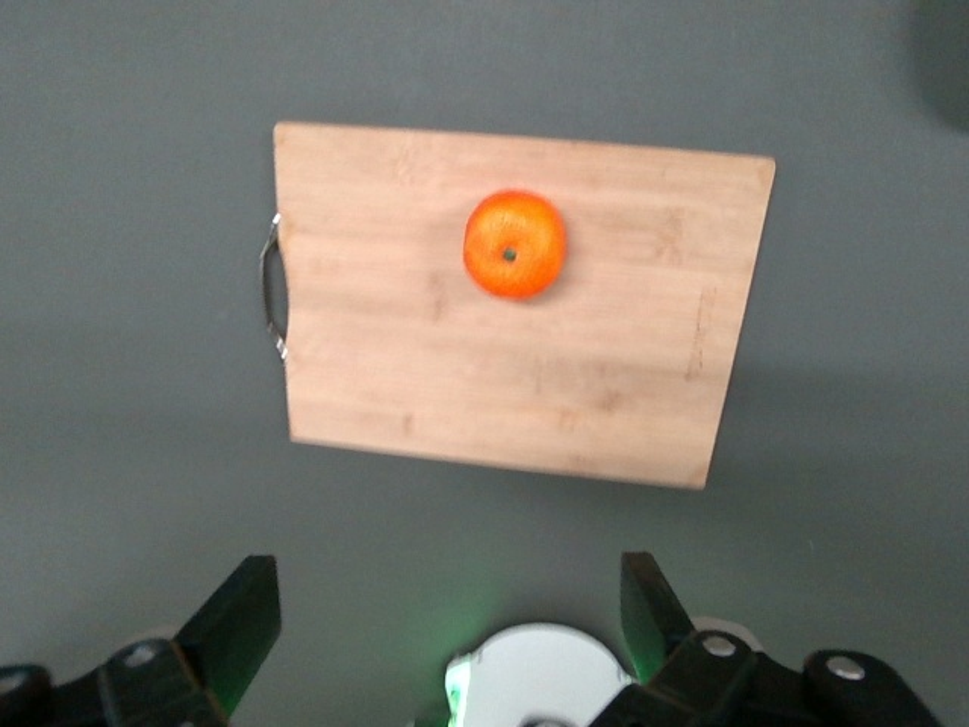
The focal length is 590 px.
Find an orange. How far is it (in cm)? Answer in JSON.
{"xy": [517, 230], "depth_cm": 35.0}
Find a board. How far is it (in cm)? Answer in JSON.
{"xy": [597, 377], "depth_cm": 42.7}
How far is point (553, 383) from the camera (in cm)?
43.3
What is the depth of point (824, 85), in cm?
36.1
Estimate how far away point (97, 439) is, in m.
0.509
